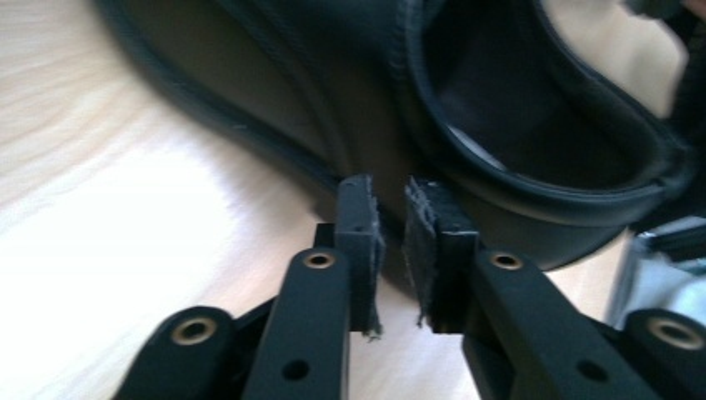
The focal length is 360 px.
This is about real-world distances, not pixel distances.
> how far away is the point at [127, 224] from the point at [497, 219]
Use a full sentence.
The point at [497, 219] and the point at [127, 224] are 12.7 centimetres apart.
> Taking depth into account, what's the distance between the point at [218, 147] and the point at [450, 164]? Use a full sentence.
The distance separating the point at [218, 147] and the point at [450, 164] is roughly 10.5 centimetres.
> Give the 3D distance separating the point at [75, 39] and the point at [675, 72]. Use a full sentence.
The distance separating the point at [75, 39] and the point at [675, 72] is roughly 48.4 centimetres.
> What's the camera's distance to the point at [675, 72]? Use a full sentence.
The camera is separated from the point at [675, 72] by 35.5 centimetres.
